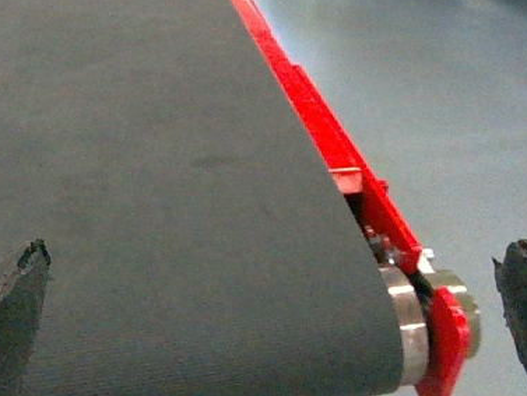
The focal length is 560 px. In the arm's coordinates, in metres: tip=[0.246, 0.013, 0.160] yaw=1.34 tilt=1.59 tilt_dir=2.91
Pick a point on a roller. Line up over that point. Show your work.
Roller: at (413, 319)
Going straight down, the gripper lands: below the picture
Error right in the picture ≈ 0.122 m
Error up in the picture ≈ 0.197 m
Picture right, in the arm's axes = (cos(yaw), sin(yaw)) = (cos(1.34), sin(1.34)) = (0.229, 0.973)
Picture up, in the arm's axes = (-sin(yaw), cos(yaw)) = (-0.973, 0.229)
Move = error right * picture right + error up * picture up = 0.122 * (0.229, 0.973) + 0.197 * (-0.973, 0.229) = (-0.164, 0.164) m
New position = tip + move = (0.246, 0.013) + (-0.164, 0.164) = (0.082, 0.177) m
Distance to move = sqrt((-0.164)^2 + 0.164^2) = 0.232 m
Already lined up (within 0.02 m)? 0.232 >= 0.02, so no
